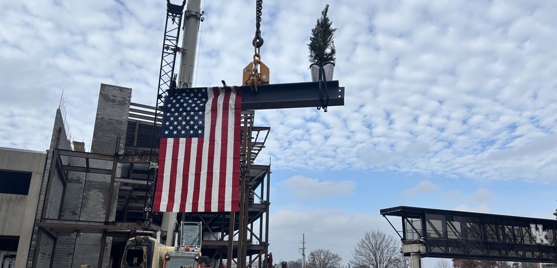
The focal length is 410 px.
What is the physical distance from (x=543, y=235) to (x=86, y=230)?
32082 mm

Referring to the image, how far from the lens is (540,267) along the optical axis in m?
79.0

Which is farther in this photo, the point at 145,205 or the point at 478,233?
the point at 478,233

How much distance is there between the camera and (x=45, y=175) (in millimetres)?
22328

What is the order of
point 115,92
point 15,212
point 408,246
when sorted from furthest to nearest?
point 115,92 > point 408,246 > point 15,212

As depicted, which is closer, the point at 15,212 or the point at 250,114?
the point at 15,212

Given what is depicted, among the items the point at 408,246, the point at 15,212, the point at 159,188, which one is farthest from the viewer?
the point at 408,246

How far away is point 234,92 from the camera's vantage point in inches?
631

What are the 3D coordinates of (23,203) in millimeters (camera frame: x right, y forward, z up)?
(-13593, 21953, -3728)

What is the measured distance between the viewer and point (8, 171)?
74.2 feet

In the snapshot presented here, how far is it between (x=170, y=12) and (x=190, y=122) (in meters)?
12.0

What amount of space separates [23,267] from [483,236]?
94.8 ft

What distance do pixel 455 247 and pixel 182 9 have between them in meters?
24.0

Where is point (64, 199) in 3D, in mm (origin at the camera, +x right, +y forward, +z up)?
(-15299, 29438, -4662)

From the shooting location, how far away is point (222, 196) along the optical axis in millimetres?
15031

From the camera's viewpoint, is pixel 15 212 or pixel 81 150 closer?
pixel 15 212

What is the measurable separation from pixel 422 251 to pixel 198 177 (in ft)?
57.5

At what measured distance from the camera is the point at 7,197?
71.8 feet

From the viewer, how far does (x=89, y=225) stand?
72.0 feet

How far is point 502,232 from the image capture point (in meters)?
30.2

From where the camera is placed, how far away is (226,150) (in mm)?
15570

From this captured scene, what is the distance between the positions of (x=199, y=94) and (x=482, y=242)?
76.6ft

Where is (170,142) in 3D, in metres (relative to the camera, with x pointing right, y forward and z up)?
(-4.17, 15.88, -0.32)
